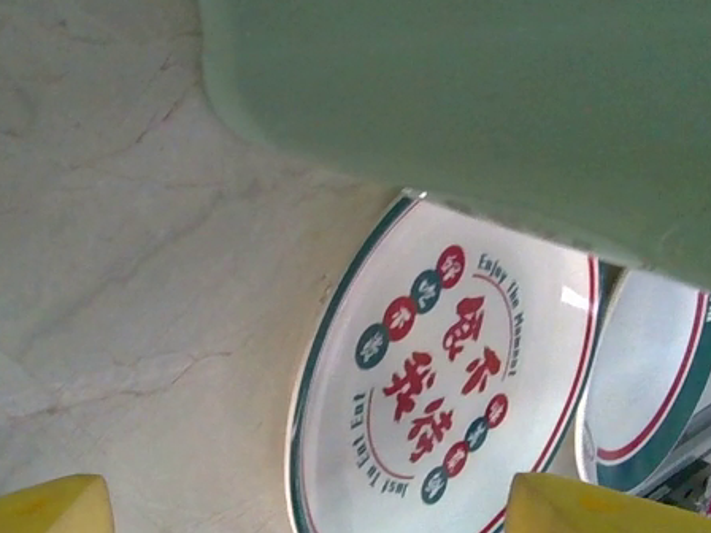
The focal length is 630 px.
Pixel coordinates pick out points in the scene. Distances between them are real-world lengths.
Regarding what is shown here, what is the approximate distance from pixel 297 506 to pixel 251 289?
2.81 inches

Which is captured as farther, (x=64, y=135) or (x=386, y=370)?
(x=386, y=370)

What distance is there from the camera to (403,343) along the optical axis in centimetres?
23.0

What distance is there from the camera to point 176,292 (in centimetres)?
16.2

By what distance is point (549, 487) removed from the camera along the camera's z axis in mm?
84

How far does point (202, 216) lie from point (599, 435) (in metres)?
0.292

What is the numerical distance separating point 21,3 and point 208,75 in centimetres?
4.4

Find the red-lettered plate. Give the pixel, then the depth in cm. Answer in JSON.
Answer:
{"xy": [448, 397], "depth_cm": 25.8}

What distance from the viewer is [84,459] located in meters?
0.155

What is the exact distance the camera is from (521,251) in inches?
10.54

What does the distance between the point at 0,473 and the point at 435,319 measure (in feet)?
0.505

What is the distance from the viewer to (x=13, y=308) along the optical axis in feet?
0.438

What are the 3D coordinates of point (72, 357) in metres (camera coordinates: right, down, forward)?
(-0.069, 0.022, 0.146)

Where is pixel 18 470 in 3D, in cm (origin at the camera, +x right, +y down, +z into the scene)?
(-8.1, 4.9, 14.3)

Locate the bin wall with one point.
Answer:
(519, 48)

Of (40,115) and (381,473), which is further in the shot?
(381,473)

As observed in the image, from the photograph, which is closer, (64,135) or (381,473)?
(64,135)

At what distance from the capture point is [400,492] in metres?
0.252

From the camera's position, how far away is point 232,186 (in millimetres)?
165
